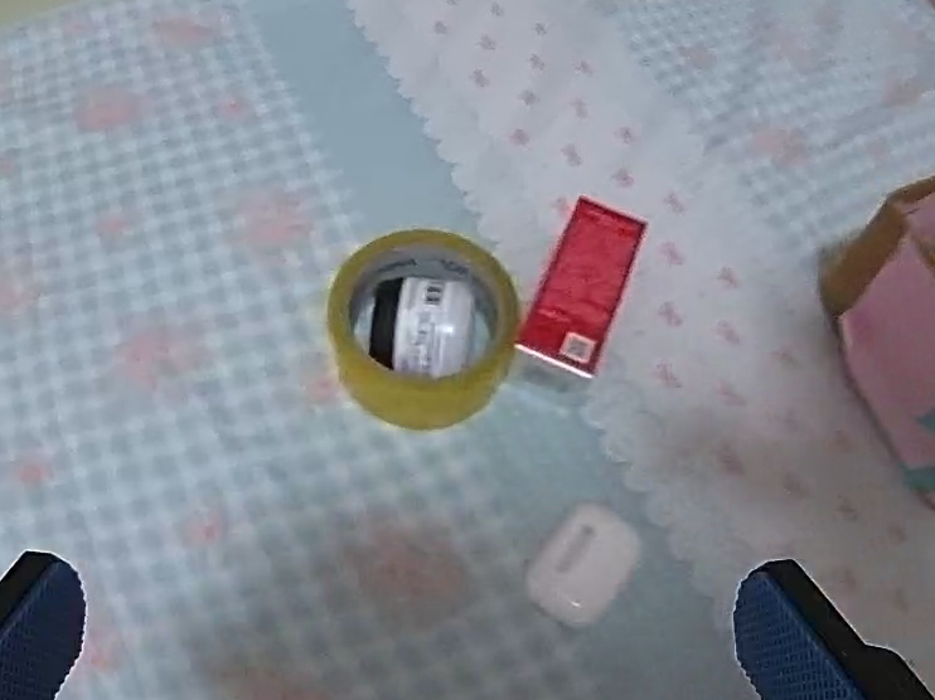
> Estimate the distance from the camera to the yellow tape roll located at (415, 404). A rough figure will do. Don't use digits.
thirty-seven centimetres
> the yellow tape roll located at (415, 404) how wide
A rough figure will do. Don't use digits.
nine centimetres
